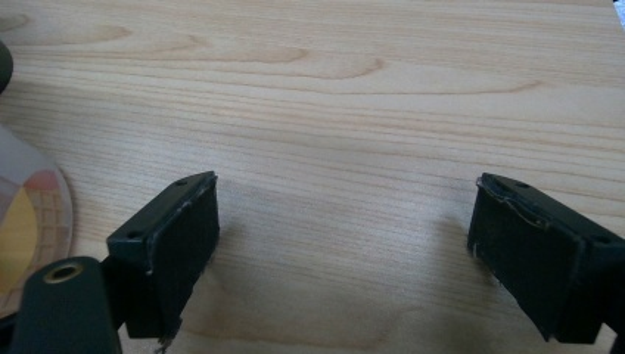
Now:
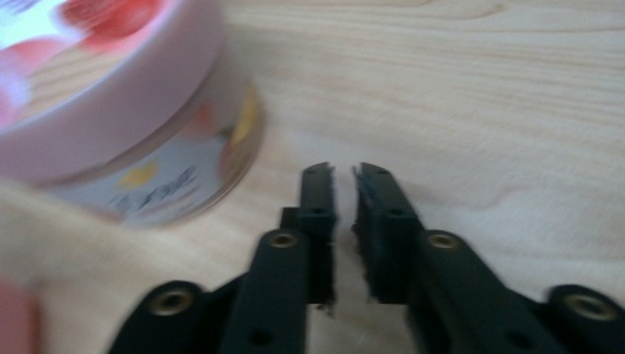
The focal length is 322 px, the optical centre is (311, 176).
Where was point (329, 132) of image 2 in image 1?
hidden
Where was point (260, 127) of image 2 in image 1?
[69, 244]
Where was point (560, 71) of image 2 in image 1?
[449, 141]
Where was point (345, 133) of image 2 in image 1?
hidden
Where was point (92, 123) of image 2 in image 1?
out of view
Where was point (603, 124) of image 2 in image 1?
hidden
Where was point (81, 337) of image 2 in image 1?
out of view
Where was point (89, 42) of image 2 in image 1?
out of view
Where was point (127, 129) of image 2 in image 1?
out of view
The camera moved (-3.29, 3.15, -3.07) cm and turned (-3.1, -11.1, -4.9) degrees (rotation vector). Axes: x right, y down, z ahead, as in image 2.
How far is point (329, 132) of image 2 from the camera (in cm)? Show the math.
Same point in image 1: hidden, so can't triangulate
Depth ~ 14.0 cm
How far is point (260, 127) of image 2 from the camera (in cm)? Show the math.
Same point in image 1: (69, 244)
Lens distortion: small
Without the rotation = (69, 244) rotated by (3.1, 11.1, 4.9) degrees = (153, 204)
Parallax in x = 153 - 260 = -107 px
Pixels from centre = 153 - 311 = -158 px
Depth = (focal length * move right - pixels from centre * move ahead) / parallax = (322 * (-3.29) - (-158) * (-3.07)) / (-107) = (-1059.38 - 485.06) / (-107) = -1544.44 / (-107) = 14.4 cm
